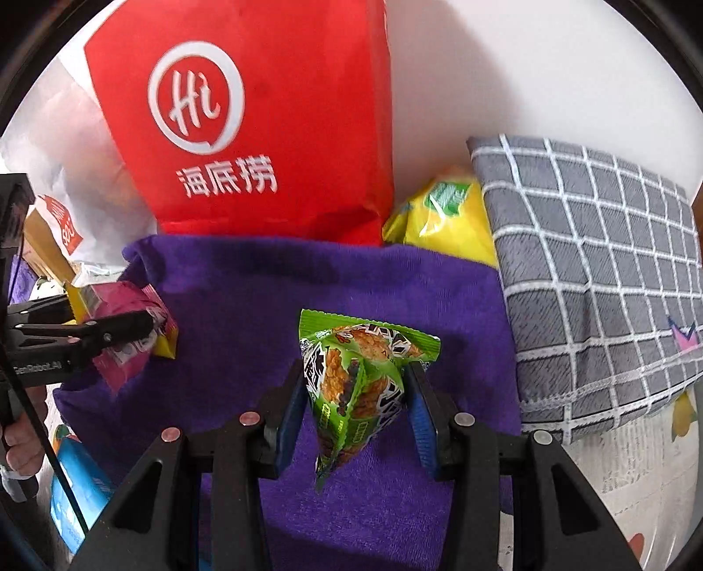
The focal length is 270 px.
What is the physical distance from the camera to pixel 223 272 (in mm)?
215

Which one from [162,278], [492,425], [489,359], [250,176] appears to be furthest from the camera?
[162,278]

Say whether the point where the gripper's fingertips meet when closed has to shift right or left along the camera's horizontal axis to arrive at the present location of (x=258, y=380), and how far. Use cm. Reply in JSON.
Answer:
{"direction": "left", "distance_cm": 6.4}

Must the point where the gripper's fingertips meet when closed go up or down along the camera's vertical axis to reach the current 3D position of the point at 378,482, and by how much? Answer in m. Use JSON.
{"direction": "down", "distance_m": 0.061}

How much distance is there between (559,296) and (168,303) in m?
0.31

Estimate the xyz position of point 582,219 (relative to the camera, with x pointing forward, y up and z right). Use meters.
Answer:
(0.150, 0.062, 0.175)

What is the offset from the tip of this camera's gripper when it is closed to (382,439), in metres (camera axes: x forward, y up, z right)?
(0.005, -0.041, 0.013)

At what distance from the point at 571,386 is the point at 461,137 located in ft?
0.72

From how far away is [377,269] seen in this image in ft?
0.59

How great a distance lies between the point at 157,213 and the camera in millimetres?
205

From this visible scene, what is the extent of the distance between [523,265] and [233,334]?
20.0cm

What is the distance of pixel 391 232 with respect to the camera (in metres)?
0.19

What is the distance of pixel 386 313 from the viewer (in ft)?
0.59

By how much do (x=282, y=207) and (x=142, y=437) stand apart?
201 millimetres

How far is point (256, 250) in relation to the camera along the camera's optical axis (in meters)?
0.20

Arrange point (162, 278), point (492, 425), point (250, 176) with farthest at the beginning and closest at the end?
point (162, 278), point (250, 176), point (492, 425)

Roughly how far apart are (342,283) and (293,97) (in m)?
0.13

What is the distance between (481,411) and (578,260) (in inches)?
5.06

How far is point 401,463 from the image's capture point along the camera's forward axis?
126 millimetres

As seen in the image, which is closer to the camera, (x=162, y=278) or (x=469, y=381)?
(x=469, y=381)

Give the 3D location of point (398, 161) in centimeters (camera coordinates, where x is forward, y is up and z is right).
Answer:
(23.7, 13.3, 4.0)

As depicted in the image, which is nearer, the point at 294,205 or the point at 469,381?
the point at 469,381

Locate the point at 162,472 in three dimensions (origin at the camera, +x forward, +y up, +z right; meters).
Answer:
(0.045, -0.045, -0.050)

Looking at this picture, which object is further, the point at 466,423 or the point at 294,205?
the point at 294,205

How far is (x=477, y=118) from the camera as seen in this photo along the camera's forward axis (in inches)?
7.31

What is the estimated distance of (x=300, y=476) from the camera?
12.5cm

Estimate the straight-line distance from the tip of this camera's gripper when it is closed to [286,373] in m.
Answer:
0.06
